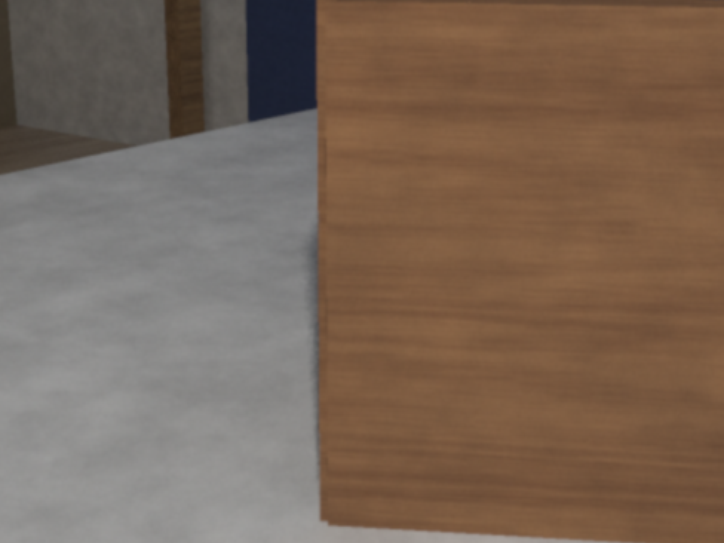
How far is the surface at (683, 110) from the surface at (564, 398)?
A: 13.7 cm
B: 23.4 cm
A

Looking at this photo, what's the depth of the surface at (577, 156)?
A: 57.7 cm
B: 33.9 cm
A

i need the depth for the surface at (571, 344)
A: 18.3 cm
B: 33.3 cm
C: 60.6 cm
C

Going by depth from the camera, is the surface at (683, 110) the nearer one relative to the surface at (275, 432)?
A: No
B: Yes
B

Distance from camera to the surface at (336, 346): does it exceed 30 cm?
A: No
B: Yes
B

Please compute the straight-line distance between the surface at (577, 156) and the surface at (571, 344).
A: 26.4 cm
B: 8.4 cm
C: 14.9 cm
B

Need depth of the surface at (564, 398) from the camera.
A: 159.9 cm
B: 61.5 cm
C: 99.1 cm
B

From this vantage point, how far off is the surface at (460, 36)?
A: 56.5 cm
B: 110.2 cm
A

